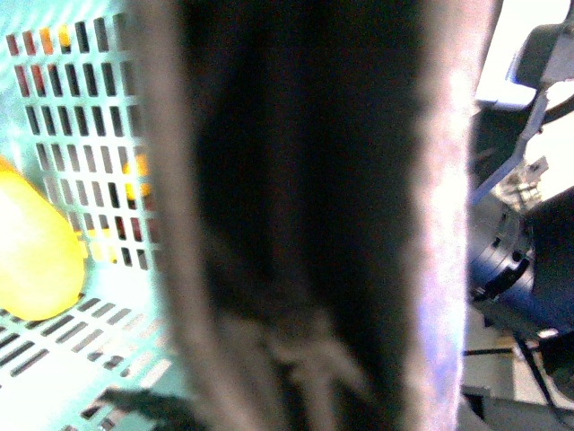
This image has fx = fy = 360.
From the viewpoint of this photo, the point at 515,265 is 17.5 cm away.
From the viewpoint of this photo, the point at 92,367 is 22.1 cm away.
From the viewpoint of this photo, the point at 58,374 is 22.1 cm away.
From the viewpoint of this photo, the point at 22,365 is 22.9 cm away.
From the viewpoint of this photo, the point at 77,309 is 27.0 cm away.
